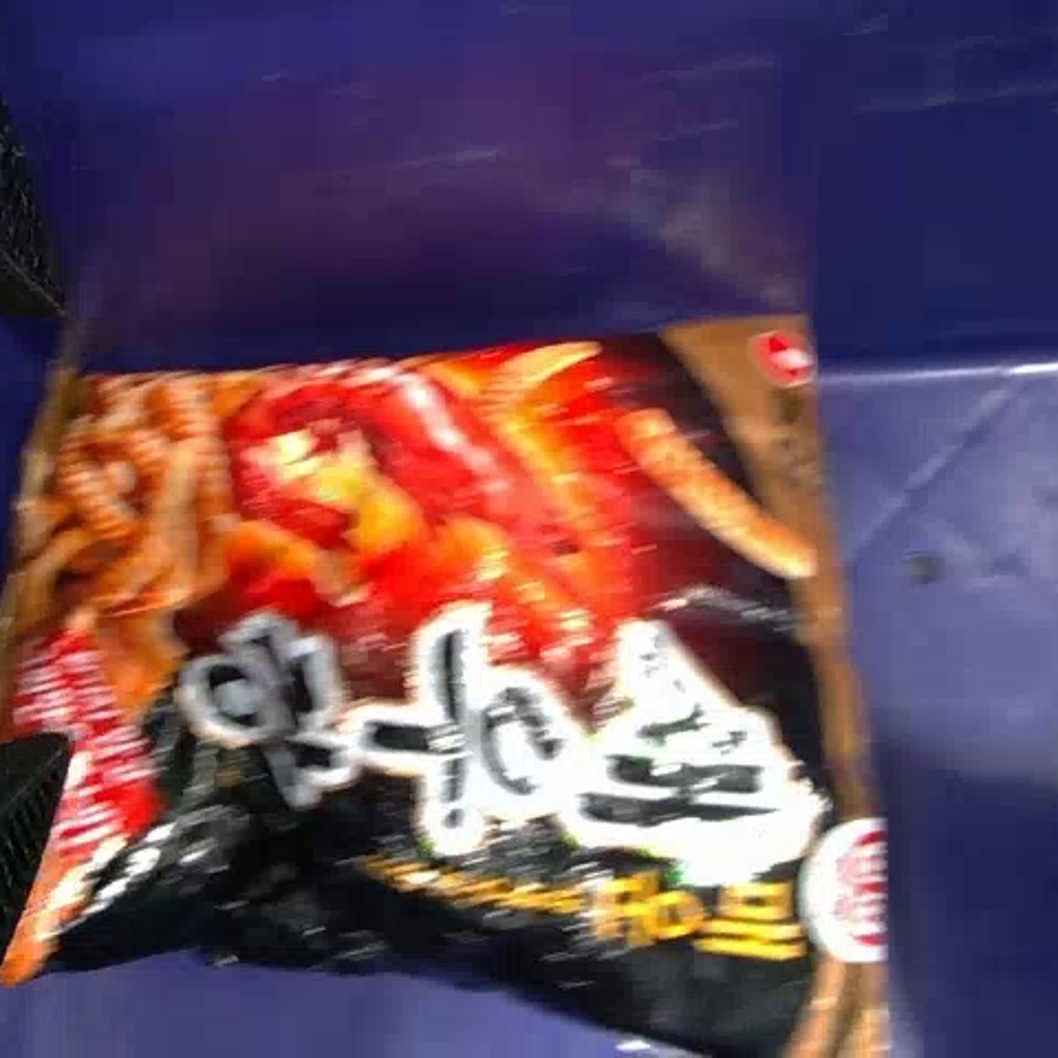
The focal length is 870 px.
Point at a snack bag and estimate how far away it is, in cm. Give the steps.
Location: (435, 662)
Edge pixels: (388, 361), (436, 972)
Apparent size = sqrt((436 - 388)**2 + (972 - 361)**2) = 613 px
Physical size ~ 13.3 cm
Distance from the camera = focal length * physical size / apparent size = 870 * 13.3 / 613 = 18.9 cm
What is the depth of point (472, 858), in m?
0.174
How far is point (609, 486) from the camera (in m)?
0.187
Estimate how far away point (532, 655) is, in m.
0.179
